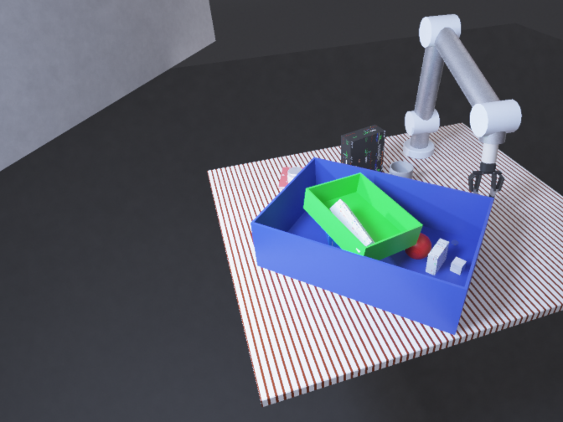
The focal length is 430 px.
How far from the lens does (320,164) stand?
1.495 m

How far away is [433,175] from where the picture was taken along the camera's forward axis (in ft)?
5.424

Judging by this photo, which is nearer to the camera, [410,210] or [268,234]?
[268,234]

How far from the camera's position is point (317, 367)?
1041mm

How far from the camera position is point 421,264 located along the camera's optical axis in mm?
1276

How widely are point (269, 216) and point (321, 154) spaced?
2.068 feet

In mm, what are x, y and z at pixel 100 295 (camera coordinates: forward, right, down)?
(2509, -1008, 475)

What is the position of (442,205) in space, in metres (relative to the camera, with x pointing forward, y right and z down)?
(1.332, 0.510, -0.017)

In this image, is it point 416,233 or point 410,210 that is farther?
point 410,210

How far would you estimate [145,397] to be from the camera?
198.5cm

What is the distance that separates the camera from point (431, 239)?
1.357m

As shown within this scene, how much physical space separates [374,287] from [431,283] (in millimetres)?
160

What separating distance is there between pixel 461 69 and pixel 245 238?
34.57 inches

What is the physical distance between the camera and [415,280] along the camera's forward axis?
3.394ft

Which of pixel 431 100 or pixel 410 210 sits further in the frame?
pixel 431 100

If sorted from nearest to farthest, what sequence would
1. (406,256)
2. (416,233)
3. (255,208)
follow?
(416,233) → (406,256) → (255,208)

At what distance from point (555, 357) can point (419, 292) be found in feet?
4.484

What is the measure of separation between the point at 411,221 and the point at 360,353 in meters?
0.406

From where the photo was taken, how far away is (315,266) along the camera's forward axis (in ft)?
3.932

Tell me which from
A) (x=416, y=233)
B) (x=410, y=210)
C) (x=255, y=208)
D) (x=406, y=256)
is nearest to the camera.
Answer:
(x=416, y=233)

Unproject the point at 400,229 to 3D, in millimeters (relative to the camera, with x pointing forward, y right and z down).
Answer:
(1279, 357, 54)

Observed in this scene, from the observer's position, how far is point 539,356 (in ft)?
6.347

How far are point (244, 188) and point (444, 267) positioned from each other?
2.626 ft
